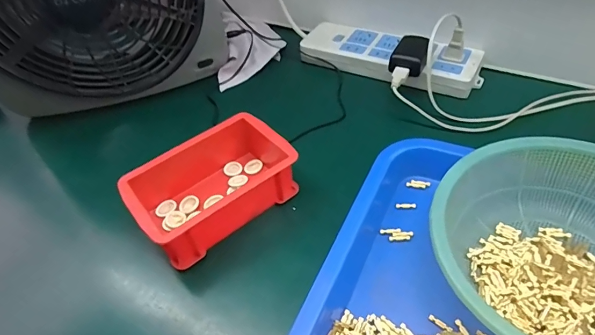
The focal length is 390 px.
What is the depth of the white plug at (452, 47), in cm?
47.3
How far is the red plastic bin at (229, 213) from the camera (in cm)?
38.5
